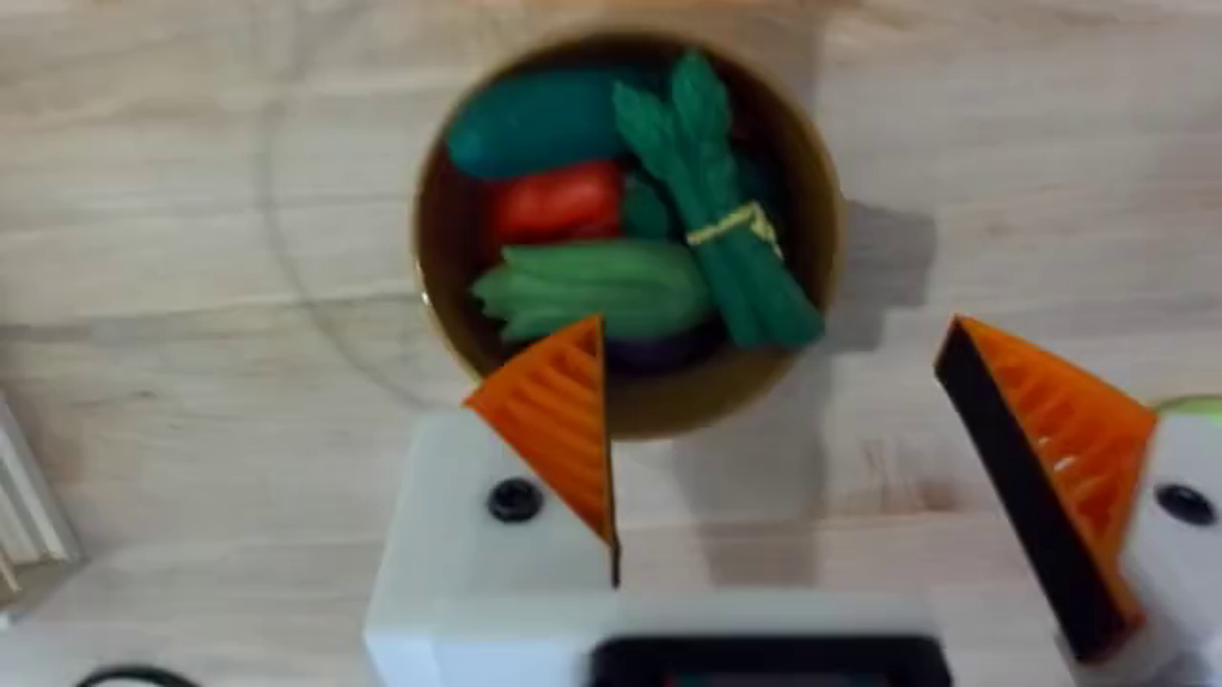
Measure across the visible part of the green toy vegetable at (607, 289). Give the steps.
Real size ≈ 9.0 cm
Opposite edges: (472, 291), (705, 288)
Size in pixels = √((705 - 472)² + (291 - 288)²) = 233 px
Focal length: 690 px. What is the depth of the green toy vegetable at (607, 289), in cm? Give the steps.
Distance from the camera = focal length × real size / size in pixels = 690 × 9.0 / 233 = 26.7 cm
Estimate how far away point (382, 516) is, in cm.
37.6
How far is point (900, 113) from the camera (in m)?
0.309
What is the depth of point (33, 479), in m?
0.376
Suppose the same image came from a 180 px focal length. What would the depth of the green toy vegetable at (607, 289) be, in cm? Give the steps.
Distance from the camera = focal length × real size / size in pixels = 180 × 9.0 / 233 = 7.0 cm
